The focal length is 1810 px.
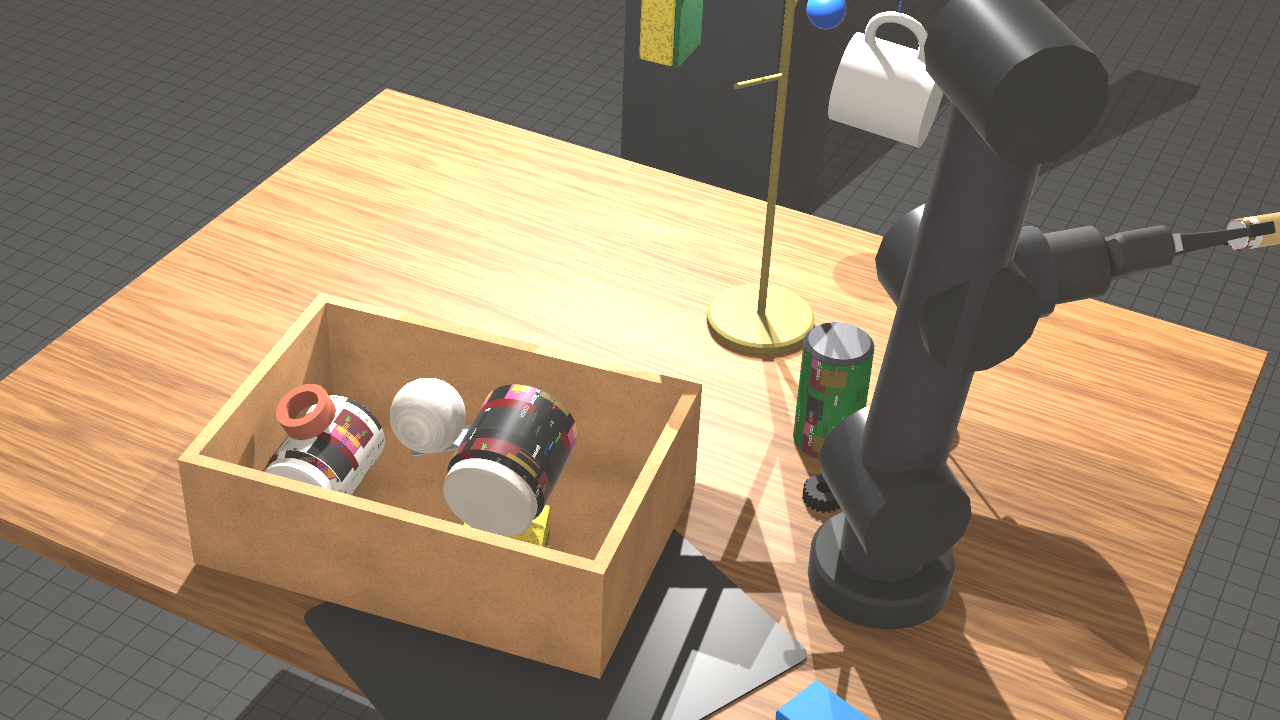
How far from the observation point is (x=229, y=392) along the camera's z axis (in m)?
1.783

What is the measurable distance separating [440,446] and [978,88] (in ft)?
1.920

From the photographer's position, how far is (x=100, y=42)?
402.1 cm

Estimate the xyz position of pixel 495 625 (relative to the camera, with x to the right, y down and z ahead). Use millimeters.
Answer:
(-120, 221, 1503)

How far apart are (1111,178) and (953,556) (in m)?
2.302

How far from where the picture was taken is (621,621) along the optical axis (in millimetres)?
1526

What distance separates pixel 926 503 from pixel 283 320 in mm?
742

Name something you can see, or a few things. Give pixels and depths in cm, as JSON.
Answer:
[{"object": "jar", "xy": [510, 460], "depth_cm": 148.7}]

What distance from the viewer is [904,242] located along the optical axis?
1436 millimetres

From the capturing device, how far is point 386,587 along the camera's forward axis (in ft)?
4.991

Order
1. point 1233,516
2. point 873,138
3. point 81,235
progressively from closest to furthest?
point 1233,516, point 81,235, point 873,138

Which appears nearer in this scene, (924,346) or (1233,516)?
(924,346)

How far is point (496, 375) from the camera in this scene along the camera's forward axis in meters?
1.682

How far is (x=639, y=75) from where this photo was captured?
10.969ft

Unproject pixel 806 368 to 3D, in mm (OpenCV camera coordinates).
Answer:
(155, 8, 1685)

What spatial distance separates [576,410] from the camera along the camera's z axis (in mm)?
1674

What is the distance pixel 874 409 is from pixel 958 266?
0.167 m

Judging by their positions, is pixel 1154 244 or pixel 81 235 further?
pixel 81 235
